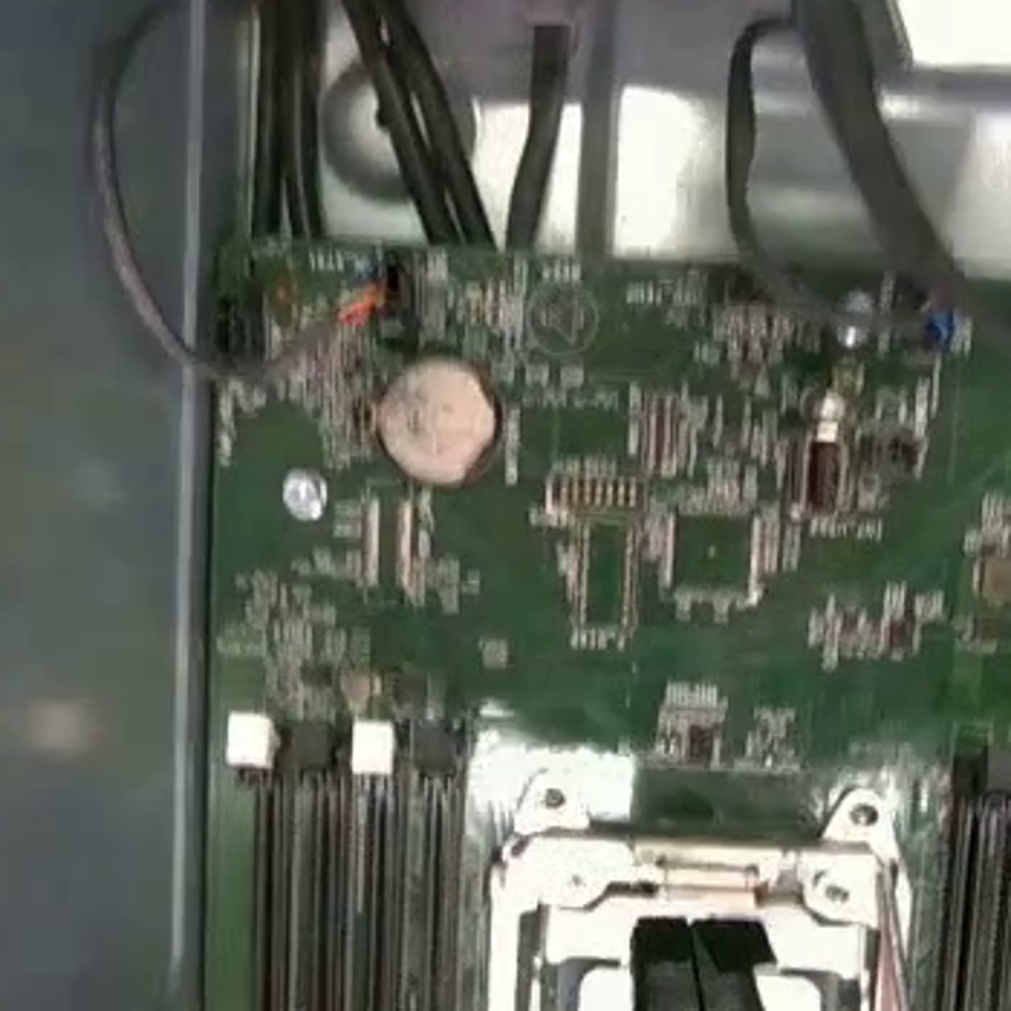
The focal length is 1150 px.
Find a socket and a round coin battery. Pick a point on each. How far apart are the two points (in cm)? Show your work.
Socket: pixel (576, 873), depth ≈ 20.3 cm
Round coin battery: pixel (434, 423), depth ≈ 19.6 cm
Gap in the image plane ≈ 8.3 cm
Depth gap = 20.3 - 19.6 = 0.7 cm
Straight-line distance = √(gap in the image plane² + depth gap²) = √(8.3² + 0.7²) = 8.3 cm
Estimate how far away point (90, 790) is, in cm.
16.9
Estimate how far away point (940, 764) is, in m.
0.207
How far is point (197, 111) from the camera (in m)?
0.192
